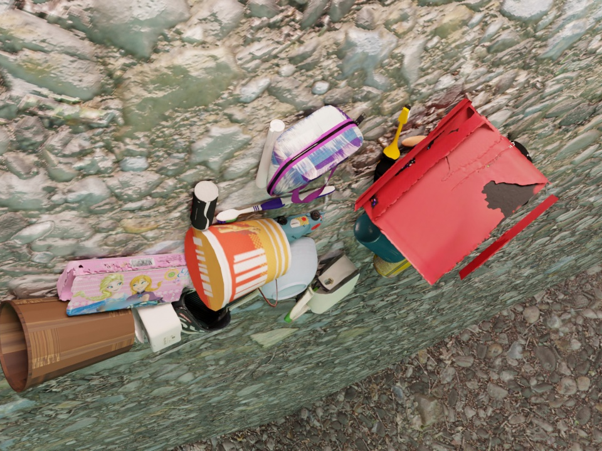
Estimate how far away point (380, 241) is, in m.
1.019
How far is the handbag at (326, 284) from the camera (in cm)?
118.3
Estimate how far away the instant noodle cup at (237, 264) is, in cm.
85.6
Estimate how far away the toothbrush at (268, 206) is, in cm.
84.9
